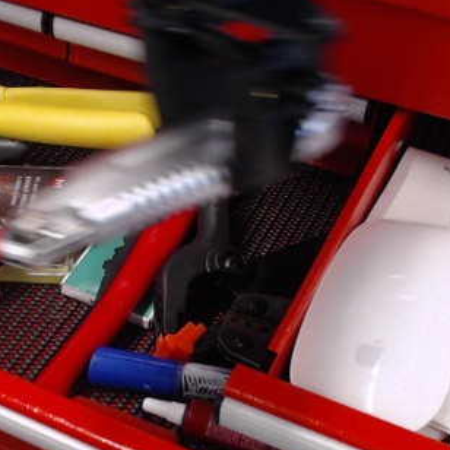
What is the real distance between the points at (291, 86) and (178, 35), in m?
0.055
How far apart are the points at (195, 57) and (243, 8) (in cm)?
3.9
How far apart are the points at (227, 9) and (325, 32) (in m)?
0.034
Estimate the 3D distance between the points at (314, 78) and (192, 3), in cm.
4.6
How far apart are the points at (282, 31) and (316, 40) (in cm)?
1.2
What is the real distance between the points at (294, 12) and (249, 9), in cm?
1.3
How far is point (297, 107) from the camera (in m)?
0.265
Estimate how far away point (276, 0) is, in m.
0.263
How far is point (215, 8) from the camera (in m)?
0.266
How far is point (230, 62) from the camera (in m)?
0.283
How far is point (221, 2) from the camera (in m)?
0.264
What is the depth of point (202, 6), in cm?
26.9
